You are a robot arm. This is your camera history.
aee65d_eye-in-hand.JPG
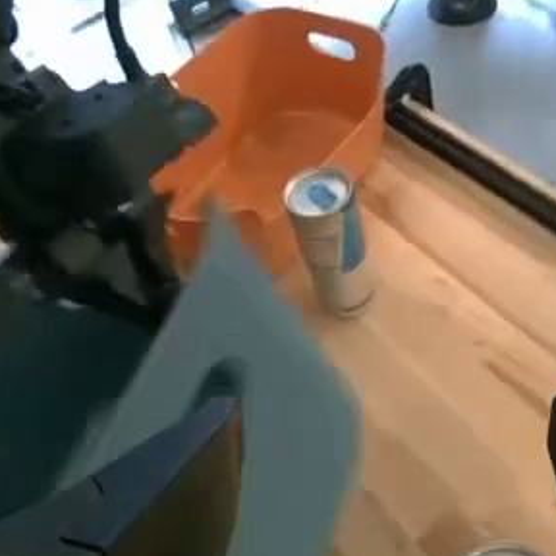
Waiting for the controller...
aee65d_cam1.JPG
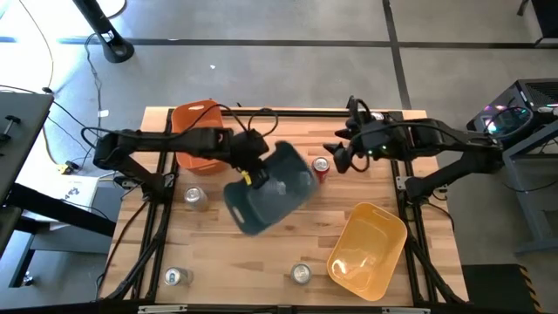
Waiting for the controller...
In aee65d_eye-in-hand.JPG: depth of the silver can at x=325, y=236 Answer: The silver can at x=325, y=236 has a depth from the camera of 47.2 centimetres.
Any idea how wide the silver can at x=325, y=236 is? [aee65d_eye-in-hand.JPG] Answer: From the image, the width of the silver can at x=325, y=236 is estimated at 5.0 centimetres.
